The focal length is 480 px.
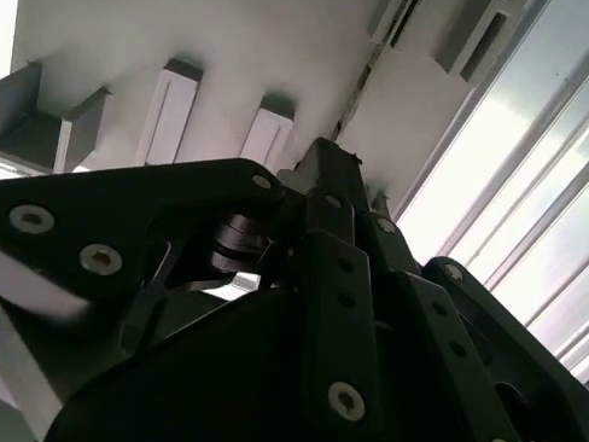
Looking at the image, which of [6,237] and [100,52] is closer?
[6,237]

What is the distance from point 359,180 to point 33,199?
99 millimetres

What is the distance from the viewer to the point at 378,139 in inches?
9.41

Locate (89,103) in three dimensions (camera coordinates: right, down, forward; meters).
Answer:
(-0.095, -0.055, 0.219)

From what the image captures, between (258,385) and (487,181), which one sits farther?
(487,181)

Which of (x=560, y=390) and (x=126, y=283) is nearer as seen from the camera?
(x=126, y=283)

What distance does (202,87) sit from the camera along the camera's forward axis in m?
0.227

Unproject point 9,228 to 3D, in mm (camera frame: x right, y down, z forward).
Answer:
(-43, 1, 71)

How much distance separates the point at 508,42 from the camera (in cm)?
21.8

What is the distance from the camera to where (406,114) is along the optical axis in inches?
9.10

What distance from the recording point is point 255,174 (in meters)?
0.121

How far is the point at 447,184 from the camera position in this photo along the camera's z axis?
0.260 m

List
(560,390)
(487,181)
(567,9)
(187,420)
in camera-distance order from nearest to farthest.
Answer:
1. (187,420)
2. (560,390)
3. (567,9)
4. (487,181)

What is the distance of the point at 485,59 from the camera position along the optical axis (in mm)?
193

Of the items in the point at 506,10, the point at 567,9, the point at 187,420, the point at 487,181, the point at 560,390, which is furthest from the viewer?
the point at 487,181

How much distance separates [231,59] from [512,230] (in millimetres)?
184

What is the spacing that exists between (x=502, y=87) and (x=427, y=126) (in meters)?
0.041

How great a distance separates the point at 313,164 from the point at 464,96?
0.369 ft

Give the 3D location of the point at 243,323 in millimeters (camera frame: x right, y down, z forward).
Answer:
(-9, 17, 81)

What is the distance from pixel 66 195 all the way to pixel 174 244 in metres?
0.026

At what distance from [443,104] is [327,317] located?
178 millimetres

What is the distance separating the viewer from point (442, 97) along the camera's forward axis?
0.741 ft

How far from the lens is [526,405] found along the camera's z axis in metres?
0.099
